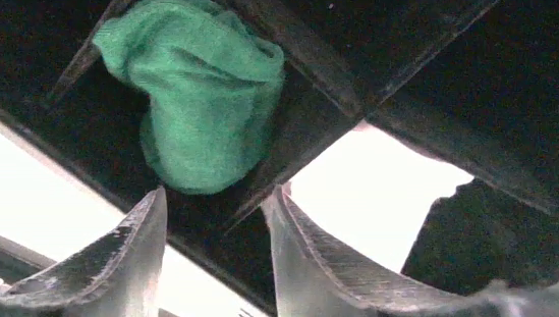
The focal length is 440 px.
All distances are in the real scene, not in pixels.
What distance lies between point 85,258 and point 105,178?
7.3 cm

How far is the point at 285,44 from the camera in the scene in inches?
5.70

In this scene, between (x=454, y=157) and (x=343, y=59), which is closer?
(x=454, y=157)

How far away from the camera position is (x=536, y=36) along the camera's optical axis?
0.193 m

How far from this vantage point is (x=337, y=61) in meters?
0.181

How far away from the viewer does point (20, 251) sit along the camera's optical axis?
27.0cm

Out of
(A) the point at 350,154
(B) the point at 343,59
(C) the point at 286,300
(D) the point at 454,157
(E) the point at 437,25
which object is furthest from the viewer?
(A) the point at 350,154

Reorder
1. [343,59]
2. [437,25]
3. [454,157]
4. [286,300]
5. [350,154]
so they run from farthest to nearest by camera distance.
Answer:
[350,154], [343,59], [454,157], [437,25], [286,300]

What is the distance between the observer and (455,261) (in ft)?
0.612

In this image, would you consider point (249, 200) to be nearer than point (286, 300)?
No

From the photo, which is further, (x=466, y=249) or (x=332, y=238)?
(x=466, y=249)

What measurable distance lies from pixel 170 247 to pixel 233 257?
2.7cm

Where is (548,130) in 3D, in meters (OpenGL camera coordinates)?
(0.113, 0.012, -0.202)

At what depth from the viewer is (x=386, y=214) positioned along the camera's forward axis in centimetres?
24.1

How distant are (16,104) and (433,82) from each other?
17.1 cm

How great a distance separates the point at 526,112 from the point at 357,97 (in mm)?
95

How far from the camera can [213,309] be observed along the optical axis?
28.2 centimetres

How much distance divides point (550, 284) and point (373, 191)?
87 millimetres

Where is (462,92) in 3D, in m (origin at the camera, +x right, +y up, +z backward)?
(0.080, 0.030, -0.206)

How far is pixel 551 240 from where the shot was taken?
0.170 metres

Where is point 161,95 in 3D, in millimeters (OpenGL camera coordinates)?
(-43, 23, -153)

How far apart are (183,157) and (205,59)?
3.9 centimetres

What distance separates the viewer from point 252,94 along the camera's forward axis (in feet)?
0.532
